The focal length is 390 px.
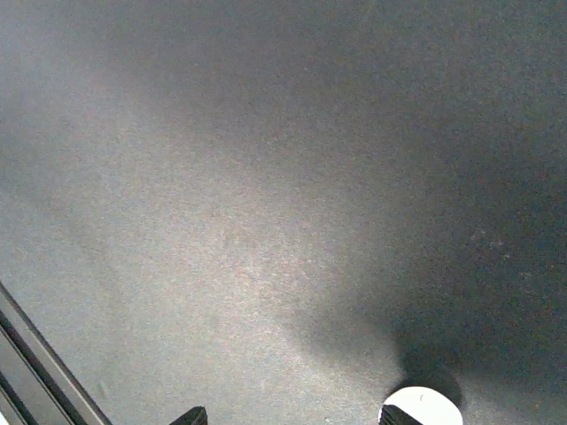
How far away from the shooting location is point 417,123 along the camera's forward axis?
0.12 metres

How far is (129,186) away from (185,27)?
72mm

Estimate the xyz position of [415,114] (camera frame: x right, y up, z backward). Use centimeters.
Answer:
(4.1, 3.1, -12.0)

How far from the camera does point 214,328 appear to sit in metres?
0.15

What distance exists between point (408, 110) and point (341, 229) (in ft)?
0.14

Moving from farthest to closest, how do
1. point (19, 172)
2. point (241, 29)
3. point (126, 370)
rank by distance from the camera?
point (19, 172) > point (126, 370) > point (241, 29)

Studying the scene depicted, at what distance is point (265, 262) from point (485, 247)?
74 millimetres

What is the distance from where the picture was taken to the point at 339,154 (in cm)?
13.0

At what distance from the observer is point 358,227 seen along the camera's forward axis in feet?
0.42

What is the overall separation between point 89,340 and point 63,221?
2.35 inches

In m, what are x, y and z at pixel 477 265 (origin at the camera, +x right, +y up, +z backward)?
(0.058, -0.016, -0.114)

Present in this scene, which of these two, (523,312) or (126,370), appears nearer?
(523,312)

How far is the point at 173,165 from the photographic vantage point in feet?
0.53

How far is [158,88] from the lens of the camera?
16.2cm

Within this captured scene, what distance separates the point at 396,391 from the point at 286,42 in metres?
0.13

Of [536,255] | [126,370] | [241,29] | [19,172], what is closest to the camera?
[536,255]

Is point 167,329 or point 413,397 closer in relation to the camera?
point 413,397

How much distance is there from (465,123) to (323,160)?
0.04 m

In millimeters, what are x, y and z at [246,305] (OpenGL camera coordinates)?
(-14, -36, -148)

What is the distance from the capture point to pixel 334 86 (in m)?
0.13

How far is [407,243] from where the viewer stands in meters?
0.12

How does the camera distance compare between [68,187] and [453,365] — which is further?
[68,187]

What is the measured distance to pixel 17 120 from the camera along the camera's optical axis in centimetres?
20.2
